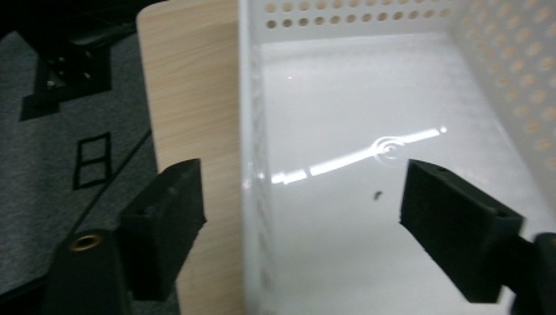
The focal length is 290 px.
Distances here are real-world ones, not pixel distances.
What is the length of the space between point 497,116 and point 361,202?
143 mm

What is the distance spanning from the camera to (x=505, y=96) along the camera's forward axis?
0.225 m

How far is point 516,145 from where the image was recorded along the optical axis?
0.220 metres

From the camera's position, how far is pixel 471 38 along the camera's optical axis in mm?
254

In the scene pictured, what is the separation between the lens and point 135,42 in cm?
127.2

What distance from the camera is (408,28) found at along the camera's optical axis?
280 millimetres

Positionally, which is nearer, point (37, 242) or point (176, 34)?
point (176, 34)

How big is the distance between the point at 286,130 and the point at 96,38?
52.20 inches

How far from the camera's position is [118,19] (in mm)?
1203

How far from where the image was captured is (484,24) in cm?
23.8

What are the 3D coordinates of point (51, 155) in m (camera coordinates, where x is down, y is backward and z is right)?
(-0.008, -1.002, -0.803)

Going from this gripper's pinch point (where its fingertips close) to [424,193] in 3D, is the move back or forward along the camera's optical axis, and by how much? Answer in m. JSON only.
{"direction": "back", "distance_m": 0.024}

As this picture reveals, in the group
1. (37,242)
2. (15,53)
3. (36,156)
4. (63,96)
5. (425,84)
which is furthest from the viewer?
(15,53)

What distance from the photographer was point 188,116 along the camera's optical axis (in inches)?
9.67

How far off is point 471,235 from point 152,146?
1052 millimetres

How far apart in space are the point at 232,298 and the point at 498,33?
0.280 m

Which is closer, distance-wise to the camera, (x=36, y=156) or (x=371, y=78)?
(x=371, y=78)

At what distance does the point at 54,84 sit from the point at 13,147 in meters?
0.299

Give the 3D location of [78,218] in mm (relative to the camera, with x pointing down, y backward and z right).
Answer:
(190, -884, -626)

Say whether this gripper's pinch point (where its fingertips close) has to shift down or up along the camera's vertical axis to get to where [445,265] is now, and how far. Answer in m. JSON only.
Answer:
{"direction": "down", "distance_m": 0.024}

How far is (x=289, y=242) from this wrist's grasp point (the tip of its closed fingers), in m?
0.091

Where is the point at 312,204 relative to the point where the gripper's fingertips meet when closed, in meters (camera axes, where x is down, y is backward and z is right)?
(0.025, -0.089, 0.015)

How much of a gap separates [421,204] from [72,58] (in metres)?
1.416

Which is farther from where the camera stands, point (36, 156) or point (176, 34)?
point (36, 156)

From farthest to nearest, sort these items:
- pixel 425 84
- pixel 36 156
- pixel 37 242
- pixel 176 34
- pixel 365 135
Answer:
pixel 36 156
pixel 37 242
pixel 176 34
pixel 425 84
pixel 365 135

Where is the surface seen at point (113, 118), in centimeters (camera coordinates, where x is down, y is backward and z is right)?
(-14.7, -106.9, -62.2)

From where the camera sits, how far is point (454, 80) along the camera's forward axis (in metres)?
0.254
